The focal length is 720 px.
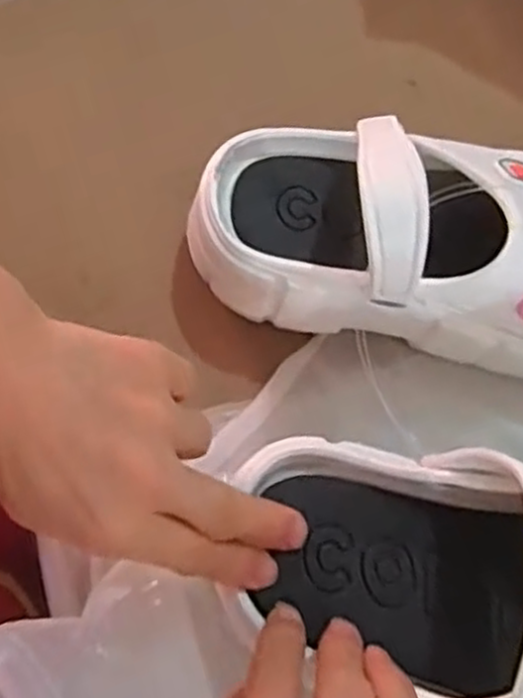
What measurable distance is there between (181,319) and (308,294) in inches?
3.19

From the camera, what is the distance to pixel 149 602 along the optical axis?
0.322m

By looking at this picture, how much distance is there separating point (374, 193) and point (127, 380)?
119mm

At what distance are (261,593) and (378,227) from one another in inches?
5.82

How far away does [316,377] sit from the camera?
39.4cm

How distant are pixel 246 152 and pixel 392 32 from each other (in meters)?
0.190

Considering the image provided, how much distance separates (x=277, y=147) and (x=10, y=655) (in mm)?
250

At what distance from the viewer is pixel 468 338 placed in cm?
37.5

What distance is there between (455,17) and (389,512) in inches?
13.19

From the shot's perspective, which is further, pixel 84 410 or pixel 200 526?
pixel 200 526

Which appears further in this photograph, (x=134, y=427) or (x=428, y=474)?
(x=428, y=474)

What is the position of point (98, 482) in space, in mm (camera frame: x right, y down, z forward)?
(-55, 42, 250)

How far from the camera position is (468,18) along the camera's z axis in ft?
1.572

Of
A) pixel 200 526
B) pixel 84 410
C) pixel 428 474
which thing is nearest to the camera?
pixel 84 410

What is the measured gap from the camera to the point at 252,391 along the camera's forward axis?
1.292 feet

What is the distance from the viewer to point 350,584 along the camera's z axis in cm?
32.0

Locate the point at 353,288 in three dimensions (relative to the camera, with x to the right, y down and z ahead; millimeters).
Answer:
(40, -30, 341)

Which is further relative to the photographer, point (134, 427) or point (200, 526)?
point (200, 526)

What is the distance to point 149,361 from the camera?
0.877 ft

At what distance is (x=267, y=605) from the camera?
0.309 m

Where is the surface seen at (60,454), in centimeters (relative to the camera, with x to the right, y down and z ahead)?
(-6.7, 3.3, 24.5)

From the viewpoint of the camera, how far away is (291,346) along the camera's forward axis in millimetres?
403

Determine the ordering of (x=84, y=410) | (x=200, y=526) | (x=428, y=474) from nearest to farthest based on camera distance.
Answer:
(x=84, y=410)
(x=200, y=526)
(x=428, y=474)
